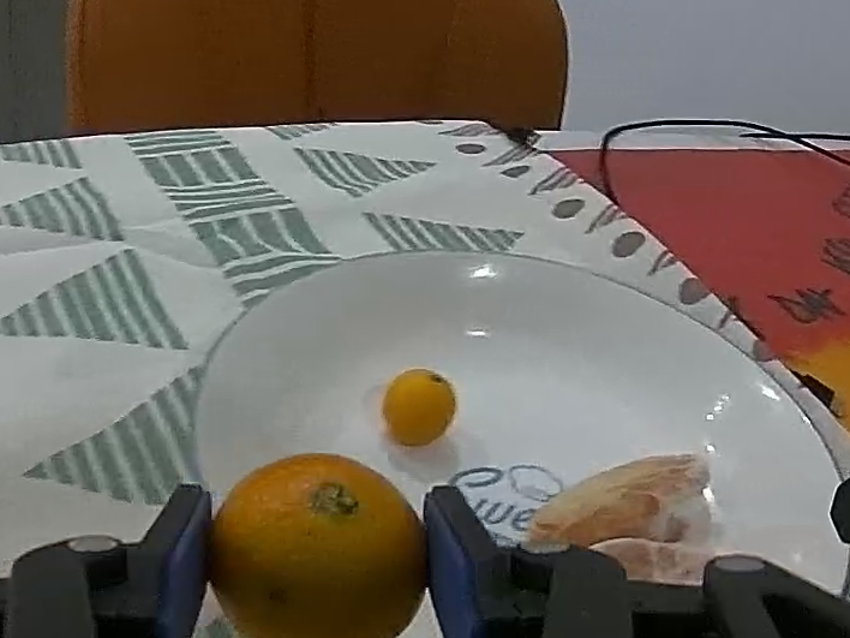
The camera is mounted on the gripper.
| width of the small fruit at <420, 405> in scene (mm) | 25 |
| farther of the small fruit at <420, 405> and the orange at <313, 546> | small fruit |
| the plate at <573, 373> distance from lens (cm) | 33 |
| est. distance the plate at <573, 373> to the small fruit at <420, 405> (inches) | 3 |
